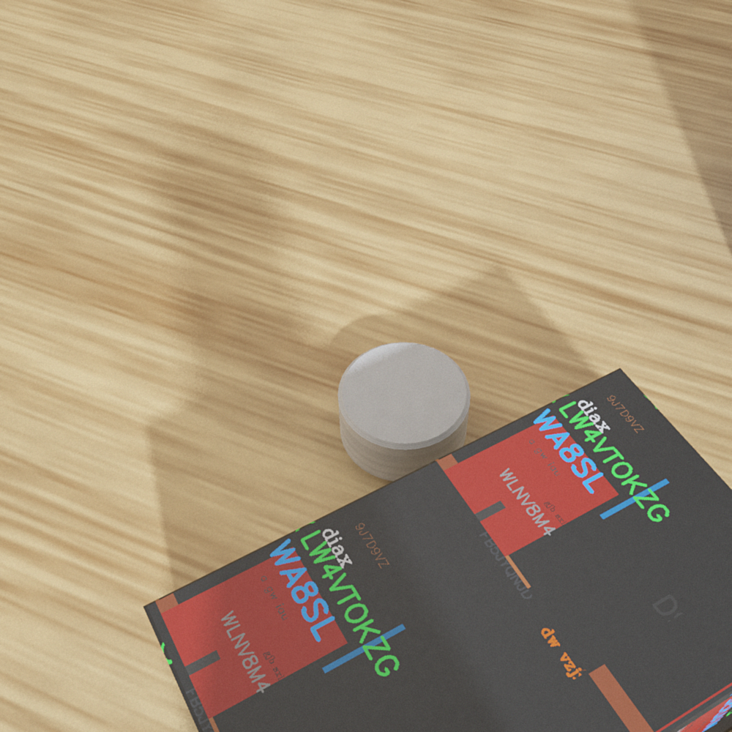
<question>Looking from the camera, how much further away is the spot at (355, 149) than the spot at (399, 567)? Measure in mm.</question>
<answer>184</answer>
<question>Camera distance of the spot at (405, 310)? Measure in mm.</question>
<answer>332</answer>
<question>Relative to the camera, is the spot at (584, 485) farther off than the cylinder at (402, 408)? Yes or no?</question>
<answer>no</answer>
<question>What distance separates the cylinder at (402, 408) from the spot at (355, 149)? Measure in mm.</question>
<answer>144</answer>
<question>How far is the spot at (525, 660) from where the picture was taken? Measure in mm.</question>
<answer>188</answer>
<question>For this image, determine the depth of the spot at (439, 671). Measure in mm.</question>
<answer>187</answer>
